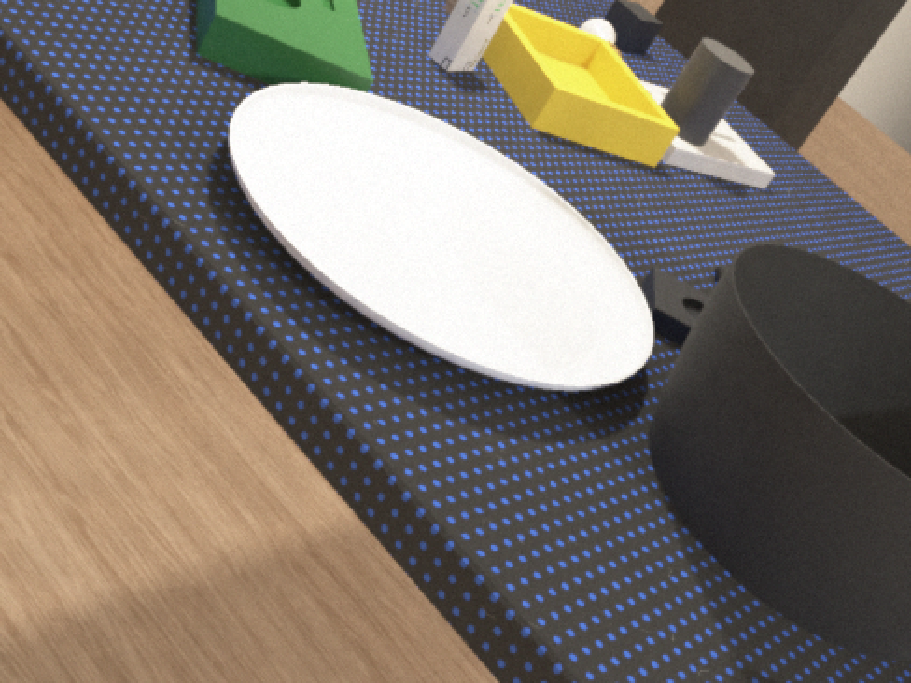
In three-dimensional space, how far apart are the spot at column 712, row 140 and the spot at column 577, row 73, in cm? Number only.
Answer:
12.2
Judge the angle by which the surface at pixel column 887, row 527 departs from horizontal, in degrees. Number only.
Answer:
85
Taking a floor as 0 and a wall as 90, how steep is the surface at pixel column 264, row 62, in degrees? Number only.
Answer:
90
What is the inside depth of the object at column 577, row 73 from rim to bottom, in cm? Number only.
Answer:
2.5
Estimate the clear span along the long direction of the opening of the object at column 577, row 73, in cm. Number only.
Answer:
11.6
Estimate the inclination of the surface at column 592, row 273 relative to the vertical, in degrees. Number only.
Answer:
69
